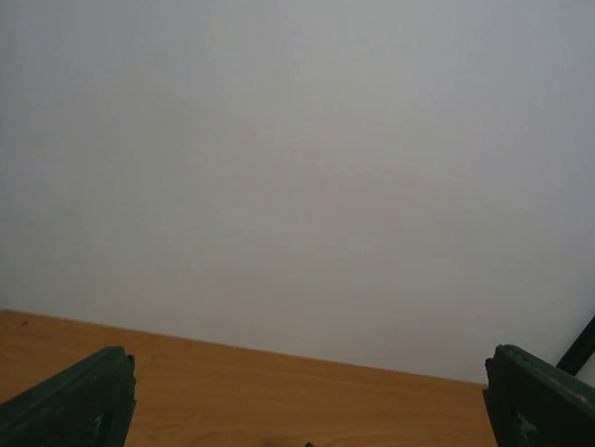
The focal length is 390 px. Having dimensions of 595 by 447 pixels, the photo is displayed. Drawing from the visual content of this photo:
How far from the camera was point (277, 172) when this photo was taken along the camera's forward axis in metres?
0.610

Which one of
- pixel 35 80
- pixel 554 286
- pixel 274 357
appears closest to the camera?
pixel 35 80

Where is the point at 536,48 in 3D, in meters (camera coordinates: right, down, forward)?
(0.364, -0.266, 0.590)

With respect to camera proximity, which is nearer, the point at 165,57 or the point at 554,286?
the point at 165,57

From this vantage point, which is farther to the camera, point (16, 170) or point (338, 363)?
point (338, 363)

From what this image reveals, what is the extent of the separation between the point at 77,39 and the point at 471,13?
53.1cm

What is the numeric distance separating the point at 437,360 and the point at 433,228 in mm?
332

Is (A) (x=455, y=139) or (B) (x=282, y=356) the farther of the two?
(B) (x=282, y=356)

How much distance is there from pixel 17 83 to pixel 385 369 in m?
0.794

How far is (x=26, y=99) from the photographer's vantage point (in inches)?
20.08

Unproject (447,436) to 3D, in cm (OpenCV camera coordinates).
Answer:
(27.3, 38.6, 70.2)

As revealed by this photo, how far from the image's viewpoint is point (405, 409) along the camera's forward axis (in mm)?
730

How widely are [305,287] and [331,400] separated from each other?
202 mm

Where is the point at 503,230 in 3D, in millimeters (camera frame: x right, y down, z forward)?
(386, 12, 729)

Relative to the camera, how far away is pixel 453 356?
0.853 meters

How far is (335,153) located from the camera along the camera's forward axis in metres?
0.611

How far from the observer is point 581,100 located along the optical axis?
2.094 ft

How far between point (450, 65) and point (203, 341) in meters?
0.613

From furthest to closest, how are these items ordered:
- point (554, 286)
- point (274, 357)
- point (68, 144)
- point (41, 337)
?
1. point (554, 286)
2. point (274, 357)
3. point (41, 337)
4. point (68, 144)

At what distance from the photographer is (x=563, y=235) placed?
0.759m

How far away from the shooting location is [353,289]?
729 mm

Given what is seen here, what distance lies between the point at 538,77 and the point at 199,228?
586 millimetres

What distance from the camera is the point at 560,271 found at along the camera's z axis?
0.799 meters
